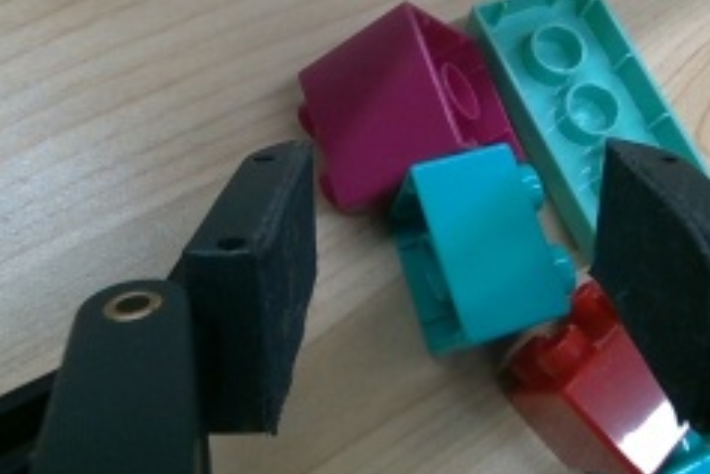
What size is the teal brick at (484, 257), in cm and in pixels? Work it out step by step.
Actual span ≈ 3.1 cm
Edges: (452, 155), (509, 334)
Span in pixels = √((509 - 452)² + (334 - 155)²) = 188 px
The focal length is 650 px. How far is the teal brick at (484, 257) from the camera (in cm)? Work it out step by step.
Distance from the camera = focal length × actual span / span in pixels = 650 × 3.1 / 188 = 10.7 cm
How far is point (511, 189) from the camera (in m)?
0.11
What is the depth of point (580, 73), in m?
0.15
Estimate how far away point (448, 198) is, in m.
0.11
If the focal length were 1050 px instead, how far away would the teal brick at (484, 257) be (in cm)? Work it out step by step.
Distance from the camera = focal length × actual span / span in pixels = 1050 × 3.1 / 188 = 17.3 cm
